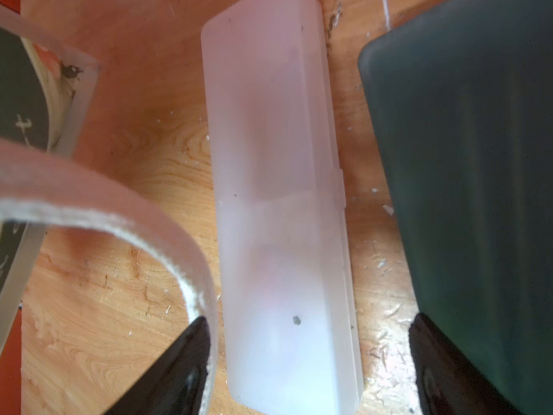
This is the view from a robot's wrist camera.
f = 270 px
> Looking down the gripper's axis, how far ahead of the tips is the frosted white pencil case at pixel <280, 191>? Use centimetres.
4.5 centimetres more.
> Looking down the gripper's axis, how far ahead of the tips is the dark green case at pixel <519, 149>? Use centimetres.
2.5 centimetres more.
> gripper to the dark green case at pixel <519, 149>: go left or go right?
Going by the photo, right.
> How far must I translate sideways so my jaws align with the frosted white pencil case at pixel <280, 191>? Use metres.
Maybe 0.016 metres to the left.
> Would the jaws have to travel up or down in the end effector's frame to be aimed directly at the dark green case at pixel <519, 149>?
Move up.
